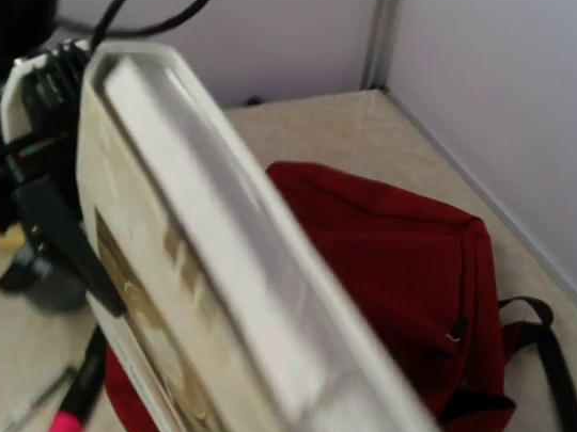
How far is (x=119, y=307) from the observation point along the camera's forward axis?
238 mm

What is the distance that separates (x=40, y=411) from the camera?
463 mm

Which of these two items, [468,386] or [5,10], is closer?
[5,10]

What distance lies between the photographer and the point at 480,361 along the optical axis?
507mm

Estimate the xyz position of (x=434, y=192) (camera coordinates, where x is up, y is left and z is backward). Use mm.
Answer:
(33, -205, -752)

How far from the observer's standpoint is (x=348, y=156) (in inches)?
31.23

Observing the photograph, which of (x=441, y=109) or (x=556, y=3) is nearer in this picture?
(x=556, y=3)

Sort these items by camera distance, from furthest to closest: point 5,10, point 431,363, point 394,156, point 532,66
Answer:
point 394,156, point 532,66, point 431,363, point 5,10

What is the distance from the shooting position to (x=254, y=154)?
776 mm

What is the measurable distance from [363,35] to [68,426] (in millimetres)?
785

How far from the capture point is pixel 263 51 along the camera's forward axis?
88.0cm

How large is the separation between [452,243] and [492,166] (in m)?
0.233

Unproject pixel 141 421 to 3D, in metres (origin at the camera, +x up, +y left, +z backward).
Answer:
(-0.176, 0.125, -0.441)

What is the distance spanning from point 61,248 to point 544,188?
615mm

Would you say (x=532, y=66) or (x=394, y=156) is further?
(x=394, y=156)

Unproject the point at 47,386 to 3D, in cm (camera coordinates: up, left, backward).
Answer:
(-16.2, 22.7, -47.9)

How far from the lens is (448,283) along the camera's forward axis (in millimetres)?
559

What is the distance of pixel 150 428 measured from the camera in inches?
17.30

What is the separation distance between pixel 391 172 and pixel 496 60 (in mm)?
216

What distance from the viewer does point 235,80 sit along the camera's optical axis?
897mm

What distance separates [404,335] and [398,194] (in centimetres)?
20.7

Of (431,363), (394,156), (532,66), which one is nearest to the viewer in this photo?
(431,363)

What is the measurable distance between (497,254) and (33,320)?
55.5 cm
